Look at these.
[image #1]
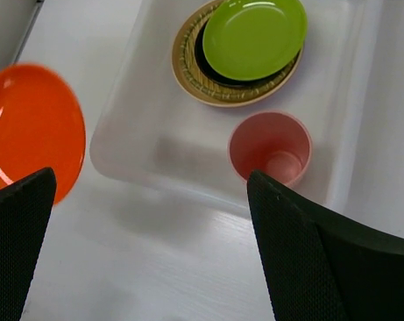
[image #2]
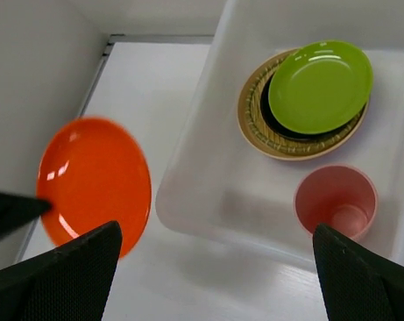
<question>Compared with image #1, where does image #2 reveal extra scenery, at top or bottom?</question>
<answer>top</answer>
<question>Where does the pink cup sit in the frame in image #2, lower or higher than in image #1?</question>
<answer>lower</answer>
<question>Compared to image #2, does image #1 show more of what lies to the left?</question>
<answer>no</answer>
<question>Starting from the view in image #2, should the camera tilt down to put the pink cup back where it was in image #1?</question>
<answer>yes</answer>
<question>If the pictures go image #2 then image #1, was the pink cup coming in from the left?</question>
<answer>no</answer>
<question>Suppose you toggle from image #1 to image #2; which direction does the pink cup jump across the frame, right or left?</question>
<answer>right</answer>
